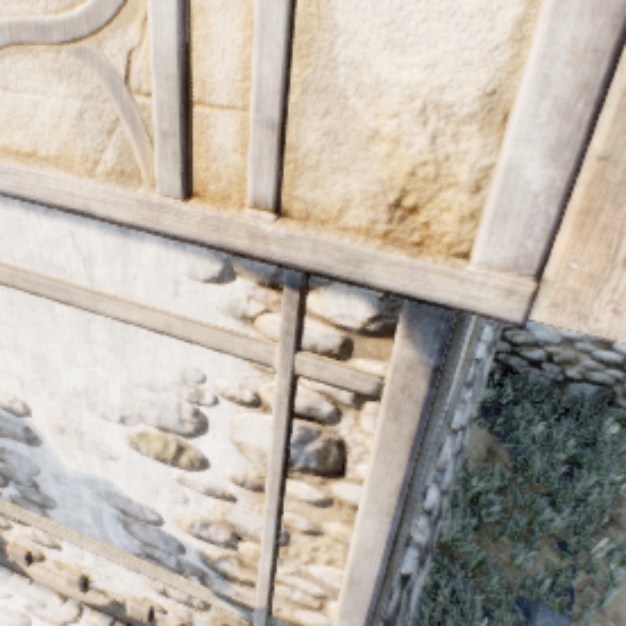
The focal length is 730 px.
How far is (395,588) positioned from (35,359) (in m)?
2.89

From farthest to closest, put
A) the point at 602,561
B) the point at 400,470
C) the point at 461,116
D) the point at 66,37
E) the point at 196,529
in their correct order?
the point at 602,561 > the point at 196,529 > the point at 400,470 > the point at 66,37 > the point at 461,116

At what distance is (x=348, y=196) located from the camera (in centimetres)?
212

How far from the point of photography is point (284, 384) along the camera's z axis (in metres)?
2.79

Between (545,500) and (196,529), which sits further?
(545,500)

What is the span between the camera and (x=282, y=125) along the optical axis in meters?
2.03

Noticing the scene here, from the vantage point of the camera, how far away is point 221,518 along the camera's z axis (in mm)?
3453

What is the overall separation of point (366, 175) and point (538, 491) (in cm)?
528

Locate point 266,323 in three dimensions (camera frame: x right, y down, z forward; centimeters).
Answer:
(-19, 5, 272)

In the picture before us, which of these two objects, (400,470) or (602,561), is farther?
(602,561)

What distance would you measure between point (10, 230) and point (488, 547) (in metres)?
5.06

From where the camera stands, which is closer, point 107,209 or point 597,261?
point 597,261

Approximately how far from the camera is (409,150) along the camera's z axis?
200cm

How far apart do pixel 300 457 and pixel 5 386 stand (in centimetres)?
161

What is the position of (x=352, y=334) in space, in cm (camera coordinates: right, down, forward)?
(12, 9, 261)

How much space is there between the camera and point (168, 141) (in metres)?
2.17

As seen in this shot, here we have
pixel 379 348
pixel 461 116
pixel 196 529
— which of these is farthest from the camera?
pixel 196 529

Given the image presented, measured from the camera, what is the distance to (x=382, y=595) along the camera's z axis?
350 centimetres

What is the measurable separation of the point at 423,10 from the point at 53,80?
44.8 inches

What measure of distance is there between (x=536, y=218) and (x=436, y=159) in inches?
11.4

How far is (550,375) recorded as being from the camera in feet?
26.4

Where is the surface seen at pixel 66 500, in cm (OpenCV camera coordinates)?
(-140, 107, 388)

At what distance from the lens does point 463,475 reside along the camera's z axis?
7.08 meters
